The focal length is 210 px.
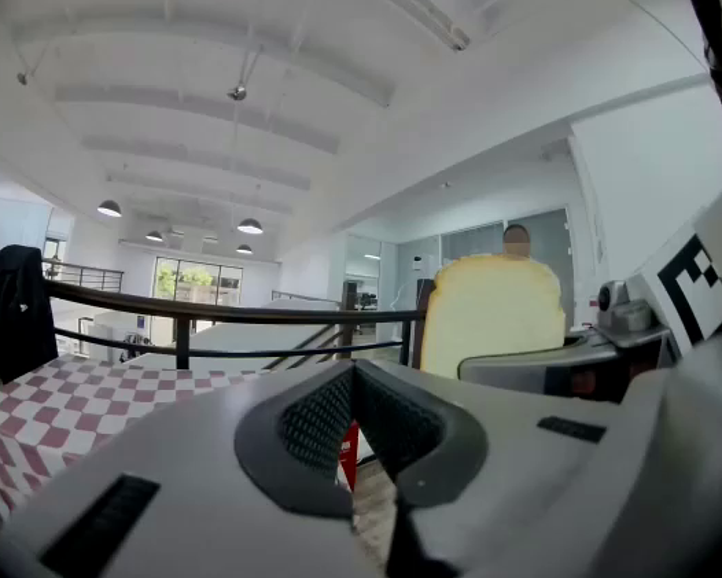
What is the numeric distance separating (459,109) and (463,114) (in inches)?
3.79

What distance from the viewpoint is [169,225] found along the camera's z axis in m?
4.738

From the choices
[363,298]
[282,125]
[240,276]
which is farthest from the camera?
[240,276]

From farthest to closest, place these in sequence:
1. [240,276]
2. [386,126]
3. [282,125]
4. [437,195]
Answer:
[240,276] > [437,195] > [282,125] > [386,126]

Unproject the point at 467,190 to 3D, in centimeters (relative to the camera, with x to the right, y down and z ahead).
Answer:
(181.8, -162.7, 304.4)

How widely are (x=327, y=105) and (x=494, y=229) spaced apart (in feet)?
10.775

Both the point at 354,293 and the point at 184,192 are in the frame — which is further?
the point at 184,192

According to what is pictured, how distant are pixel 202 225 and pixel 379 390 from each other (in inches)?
287.57

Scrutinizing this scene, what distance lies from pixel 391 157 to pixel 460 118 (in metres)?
0.895

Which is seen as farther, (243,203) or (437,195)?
(243,203)

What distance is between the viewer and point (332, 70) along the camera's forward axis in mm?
1580

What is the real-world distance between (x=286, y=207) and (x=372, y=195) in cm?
353.6

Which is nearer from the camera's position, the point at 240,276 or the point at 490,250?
the point at 490,250

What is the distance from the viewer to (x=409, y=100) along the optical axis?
181.6 cm

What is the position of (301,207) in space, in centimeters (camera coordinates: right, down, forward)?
(-141.1, -189.6, 452.0)

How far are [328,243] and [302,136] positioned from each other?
77.94 inches

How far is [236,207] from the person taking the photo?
475.9cm

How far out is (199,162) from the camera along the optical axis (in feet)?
9.824

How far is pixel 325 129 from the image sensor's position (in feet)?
9.186

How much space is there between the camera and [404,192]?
2.000 metres

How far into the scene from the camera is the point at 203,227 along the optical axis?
17.178ft

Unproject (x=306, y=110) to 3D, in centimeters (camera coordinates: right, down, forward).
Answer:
(-80.1, -263.9, 235.9)

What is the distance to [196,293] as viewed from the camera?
17.670 feet
